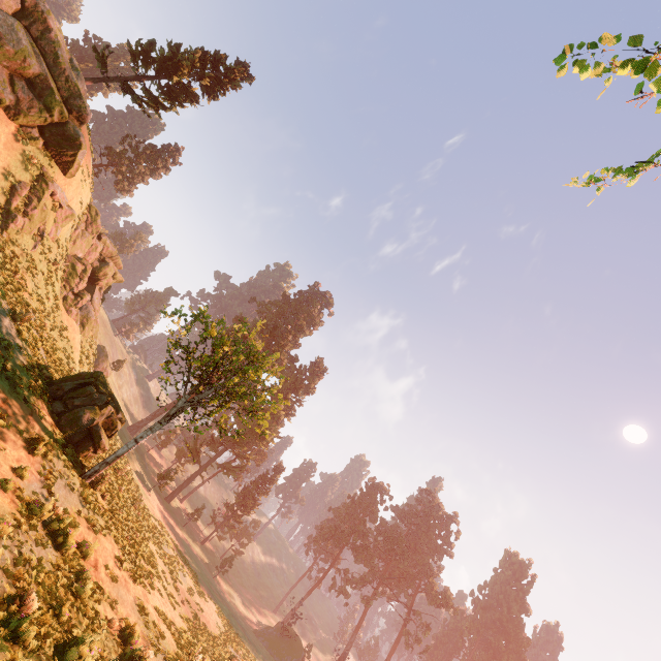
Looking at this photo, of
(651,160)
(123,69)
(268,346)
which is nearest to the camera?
(651,160)

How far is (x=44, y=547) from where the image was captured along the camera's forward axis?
8586 mm

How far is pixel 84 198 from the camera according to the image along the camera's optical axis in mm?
23516

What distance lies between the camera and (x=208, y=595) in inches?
1169

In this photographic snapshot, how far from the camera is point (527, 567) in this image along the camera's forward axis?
6988 centimetres

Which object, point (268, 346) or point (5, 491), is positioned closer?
point (5, 491)

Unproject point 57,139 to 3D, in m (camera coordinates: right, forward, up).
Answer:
(-15.27, 18.47, 10.65)

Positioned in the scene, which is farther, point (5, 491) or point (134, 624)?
point (134, 624)

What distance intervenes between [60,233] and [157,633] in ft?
75.8

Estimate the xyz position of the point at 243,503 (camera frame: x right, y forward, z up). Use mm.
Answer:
(-13822, 52344, -27399)

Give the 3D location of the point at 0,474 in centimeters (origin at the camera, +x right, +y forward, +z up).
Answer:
(-894, 895, -390)

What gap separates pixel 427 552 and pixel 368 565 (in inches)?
465

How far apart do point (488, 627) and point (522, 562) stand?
14.7 m

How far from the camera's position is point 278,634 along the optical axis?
43.3m

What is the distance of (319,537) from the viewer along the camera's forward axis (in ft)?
187

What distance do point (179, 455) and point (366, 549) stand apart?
35795 millimetres

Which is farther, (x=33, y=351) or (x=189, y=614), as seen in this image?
(x=189, y=614)

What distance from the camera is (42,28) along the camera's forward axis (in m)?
17.2

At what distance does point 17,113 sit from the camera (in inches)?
650

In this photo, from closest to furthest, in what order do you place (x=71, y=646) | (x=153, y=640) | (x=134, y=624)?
(x=71, y=646)
(x=134, y=624)
(x=153, y=640)

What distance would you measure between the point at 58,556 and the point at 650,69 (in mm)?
16039

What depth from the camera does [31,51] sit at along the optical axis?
16.1 meters

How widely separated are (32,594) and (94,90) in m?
91.3
